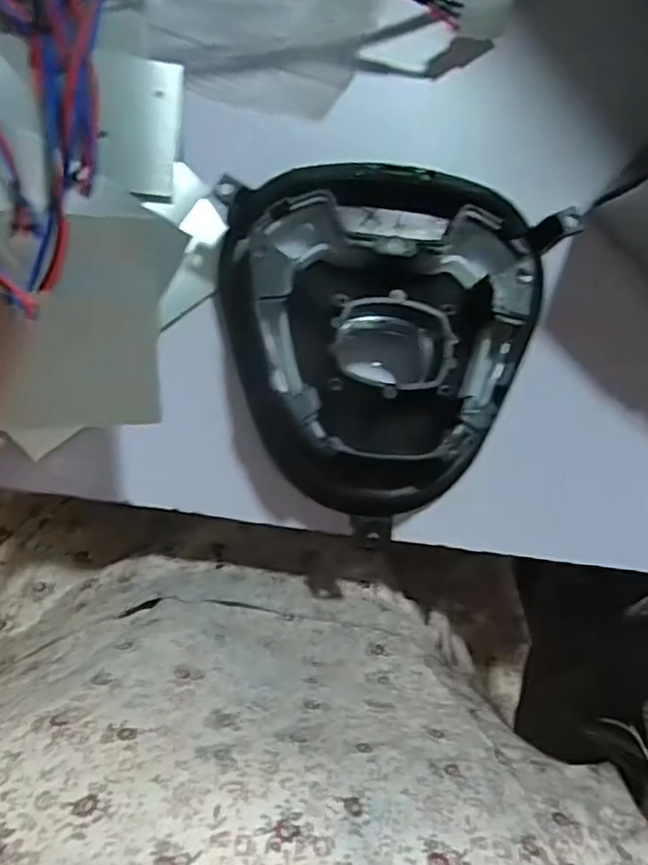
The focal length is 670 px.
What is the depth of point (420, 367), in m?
0.258
